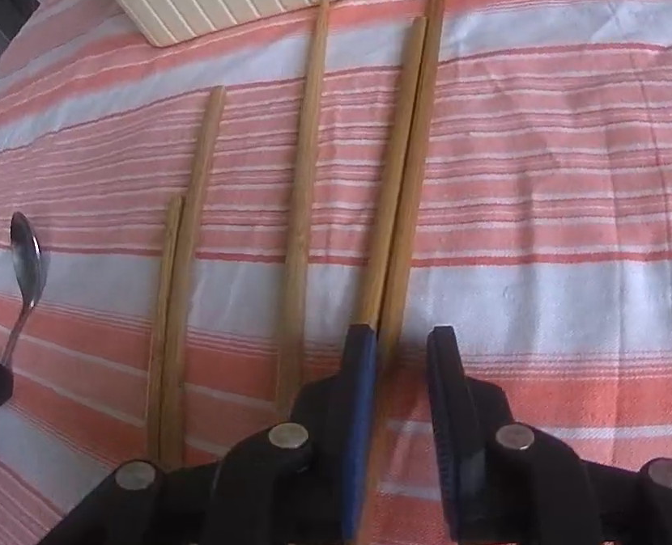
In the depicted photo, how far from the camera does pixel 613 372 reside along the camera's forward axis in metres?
0.107

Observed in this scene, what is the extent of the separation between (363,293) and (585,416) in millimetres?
70

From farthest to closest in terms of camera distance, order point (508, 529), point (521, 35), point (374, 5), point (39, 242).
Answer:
point (39, 242) > point (374, 5) > point (521, 35) > point (508, 529)

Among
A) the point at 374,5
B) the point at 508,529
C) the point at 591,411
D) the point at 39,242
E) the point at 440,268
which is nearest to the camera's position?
the point at 508,529

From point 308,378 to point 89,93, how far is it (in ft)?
0.827

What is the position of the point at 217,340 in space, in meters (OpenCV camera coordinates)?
(-0.039, 0.023, 0.159)

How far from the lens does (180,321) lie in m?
0.166

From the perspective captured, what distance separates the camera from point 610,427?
0.336 ft

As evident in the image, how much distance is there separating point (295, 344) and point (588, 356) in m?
0.081

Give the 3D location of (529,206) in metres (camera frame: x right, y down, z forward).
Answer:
(0.055, -0.018, 0.134)

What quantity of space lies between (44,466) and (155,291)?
0.302 feet

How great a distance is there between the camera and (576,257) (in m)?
0.122

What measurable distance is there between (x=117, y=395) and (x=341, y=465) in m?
0.119

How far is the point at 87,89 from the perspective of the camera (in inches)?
11.15

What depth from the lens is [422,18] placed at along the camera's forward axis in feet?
0.593

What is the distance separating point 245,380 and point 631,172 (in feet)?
0.428

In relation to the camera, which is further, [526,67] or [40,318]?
[40,318]

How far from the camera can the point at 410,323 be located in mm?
135

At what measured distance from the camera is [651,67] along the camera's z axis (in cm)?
13.2

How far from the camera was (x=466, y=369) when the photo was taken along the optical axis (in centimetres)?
12.4

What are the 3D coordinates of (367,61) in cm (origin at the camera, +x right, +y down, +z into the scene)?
(1.1, -8.4, 18.5)

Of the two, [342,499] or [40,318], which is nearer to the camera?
[342,499]
